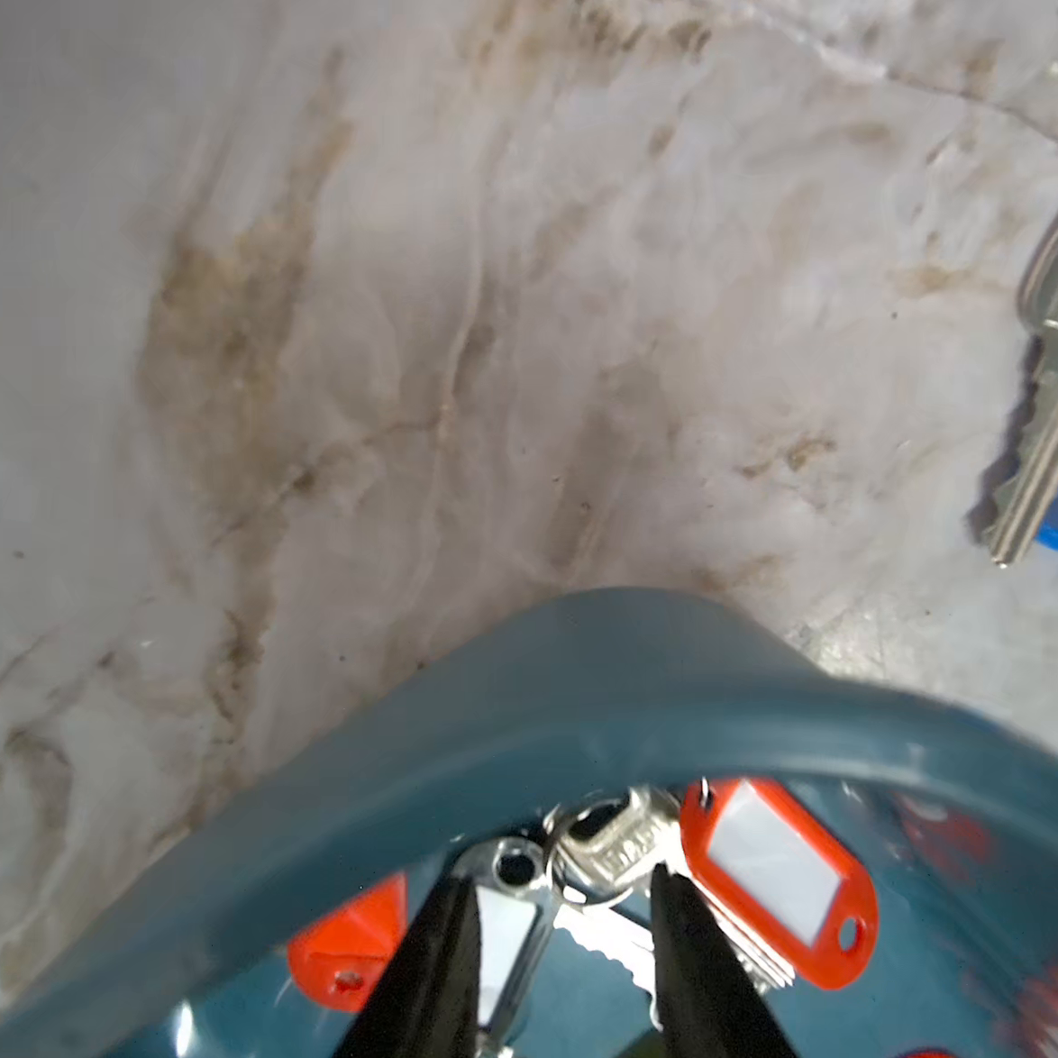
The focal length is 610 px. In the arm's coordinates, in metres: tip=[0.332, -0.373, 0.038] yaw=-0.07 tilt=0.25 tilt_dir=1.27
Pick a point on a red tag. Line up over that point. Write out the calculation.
Red tag: pixel (778, 889)
Spot straight below the gripper: (565, 825)
Offset right in the image ≈ 0.038 m
Offset up in the image ≈ -0.007 m
Image right, in the arm's axes = (cos(yaw), sin(yaw)) = (cos(-0.07), sin(-0.07)) = (0.998, -0.070)
Image up, in the arm's axes = (-sin(yaw), cos(yaw)) = (0.070, 0.998)
Move = offset right * image right + offset up * image up = 0.038 * (0.998, -0.070) + (-0.007) * (0.070, 0.998) = (0.037, -0.010) m
Goal = tip + move = (0.332, -0.373) + (0.037, -0.010) = (0.369, -0.383) m
Distance to move = sqrt(0.037^2 + (-0.010)^2) = 0.038 m
Lined up to begin with (within 0.02 m)? 0.038 >= 0.02, so no
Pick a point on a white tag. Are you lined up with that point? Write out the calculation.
White tag: pixel (504, 937)
Spot straight below the gripper: (565, 825)
Offset right in the image ≈ -0.012 m
Offset up in the image ≈ -0.018 m
Image right, in the arm's axes = (cos(yaw), sin(yaw)) = (cos(-0.07), sin(-0.07)) = (0.998, -0.070)
Image up, in the arm's axes = (-sin(yaw), cos(yaw)) = (0.070, 0.998)
Move = offset right * image right + offset up * image up = -0.012 * (0.998, -0.070) + (-0.018) * (0.070, 0.998) = (-0.013, -0.017) m
Goal = tip + move = (0.332, -0.373) + (-0.013, -0.017) = (0.319, -0.390) m
Distance to move = sqrt((-0.013)^2 + (-0.017)^2) = 0.021 m
Lined up (within 0.02 m)? 0.021 >= 0.02, so no
